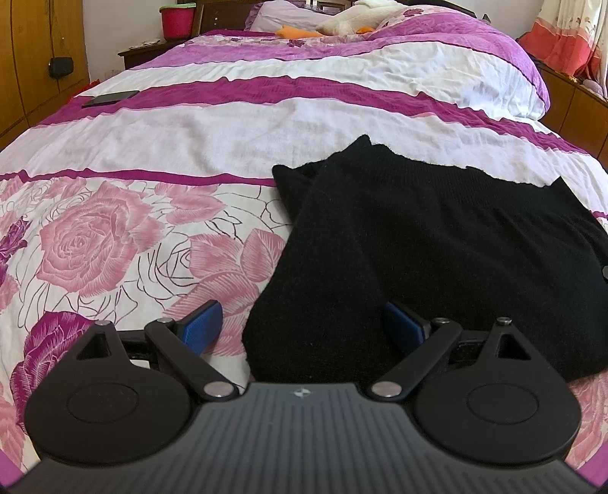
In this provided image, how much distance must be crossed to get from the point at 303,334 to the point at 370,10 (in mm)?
1495

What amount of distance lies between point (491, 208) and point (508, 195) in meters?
0.047

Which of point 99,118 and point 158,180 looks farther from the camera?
point 99,118

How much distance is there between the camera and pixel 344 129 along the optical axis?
0.329 meters

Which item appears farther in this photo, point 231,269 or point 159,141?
point 159,141

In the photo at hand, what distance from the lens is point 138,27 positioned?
1419 millimetres

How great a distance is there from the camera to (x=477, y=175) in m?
0.267

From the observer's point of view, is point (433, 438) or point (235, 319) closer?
point (433, 438)

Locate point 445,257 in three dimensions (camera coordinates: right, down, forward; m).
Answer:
(0.093, 0.012, 0.172)

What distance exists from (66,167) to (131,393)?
0.354 meters

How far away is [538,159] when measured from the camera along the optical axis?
34.8 cm

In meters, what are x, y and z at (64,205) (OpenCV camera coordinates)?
(-0.237, -0.033, 0.203)

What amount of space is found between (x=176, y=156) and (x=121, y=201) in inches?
3.34

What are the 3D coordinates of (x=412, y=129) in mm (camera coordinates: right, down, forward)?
(151, -153, 355)

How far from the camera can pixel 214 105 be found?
0.389 metres

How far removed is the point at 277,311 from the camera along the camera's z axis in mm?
139

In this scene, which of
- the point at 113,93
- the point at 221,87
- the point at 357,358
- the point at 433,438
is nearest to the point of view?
the point at 433,438

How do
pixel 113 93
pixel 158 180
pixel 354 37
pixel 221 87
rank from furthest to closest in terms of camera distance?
pixel 354 37 → pixel 113 93 → pixel 221 87 → pixel 158 180

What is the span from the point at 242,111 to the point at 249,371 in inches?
13.61

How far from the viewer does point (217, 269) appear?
175 mm

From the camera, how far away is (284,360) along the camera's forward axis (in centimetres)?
12.5

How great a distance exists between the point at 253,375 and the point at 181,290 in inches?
2.84

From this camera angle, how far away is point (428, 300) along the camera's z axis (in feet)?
0.503
